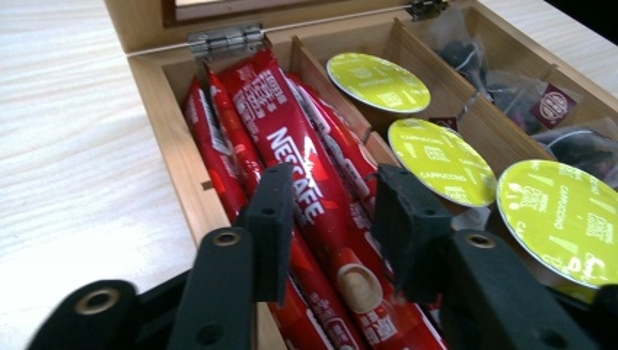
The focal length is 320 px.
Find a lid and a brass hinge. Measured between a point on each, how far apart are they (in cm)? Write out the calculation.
Lid: at (435, 153), depth: about 13.4 cm
Brass hinge: at (222, 43), depth: about 15.1 cm
Offset in the image plane: about 10.9 cm
Depth offset = 15.1 - 13.4 = 1.7 cm
Straight-line distance = sqrt(offset in the image plane^2 + depth offset^2) = sqrt(10.9^2 + 1.7^2) = 11.0 cm
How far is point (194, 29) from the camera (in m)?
0.141
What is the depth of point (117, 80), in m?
0.233
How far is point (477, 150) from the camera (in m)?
0.167
